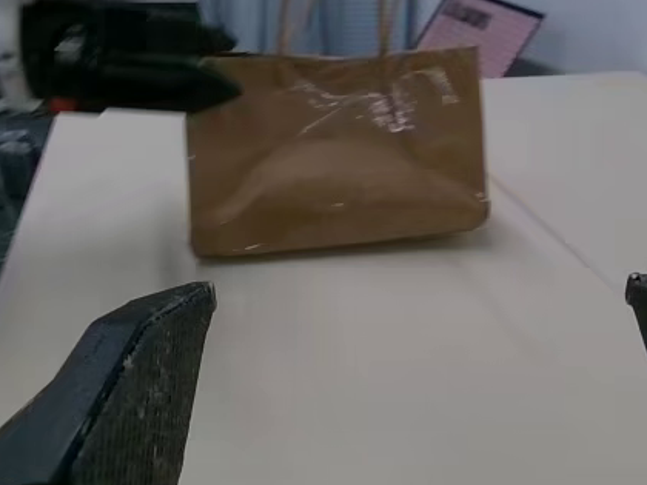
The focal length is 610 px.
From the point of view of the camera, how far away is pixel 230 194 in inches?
15.13

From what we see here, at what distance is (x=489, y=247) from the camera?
0.41 metres

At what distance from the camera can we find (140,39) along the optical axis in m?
0.34

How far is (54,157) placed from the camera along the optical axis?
52.1cm

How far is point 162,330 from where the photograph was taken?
0.08 m

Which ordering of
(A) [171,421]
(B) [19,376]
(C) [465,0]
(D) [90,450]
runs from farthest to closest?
(C) [465,0] > (B) [19,376] > (A) [171,421] > (D) [90,450]

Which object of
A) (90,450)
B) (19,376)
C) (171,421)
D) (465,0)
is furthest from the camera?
(465,0)

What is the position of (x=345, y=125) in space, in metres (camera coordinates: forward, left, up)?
(0.394, -0.015, 0.076)

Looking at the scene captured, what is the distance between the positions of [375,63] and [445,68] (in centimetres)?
4.8

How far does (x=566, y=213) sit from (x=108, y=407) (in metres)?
0.44

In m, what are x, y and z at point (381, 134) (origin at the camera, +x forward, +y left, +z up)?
(0.396, -0.038, 0.071)

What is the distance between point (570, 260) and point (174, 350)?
14.27 inches

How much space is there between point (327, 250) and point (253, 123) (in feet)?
0.31

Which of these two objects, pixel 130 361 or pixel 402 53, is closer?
pixel 130 361

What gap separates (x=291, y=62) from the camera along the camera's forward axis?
0.39m

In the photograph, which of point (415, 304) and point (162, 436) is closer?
point (162, 436)

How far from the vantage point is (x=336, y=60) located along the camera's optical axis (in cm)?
39.5

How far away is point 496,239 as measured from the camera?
41.7 centimetres

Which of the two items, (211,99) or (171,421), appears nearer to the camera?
(171,421)

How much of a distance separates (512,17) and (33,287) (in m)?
0.82

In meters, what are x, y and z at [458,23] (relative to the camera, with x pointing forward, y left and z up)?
(1.002, -0.226, 0.367)

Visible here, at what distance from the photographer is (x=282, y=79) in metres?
0.39

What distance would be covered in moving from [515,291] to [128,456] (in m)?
0.33
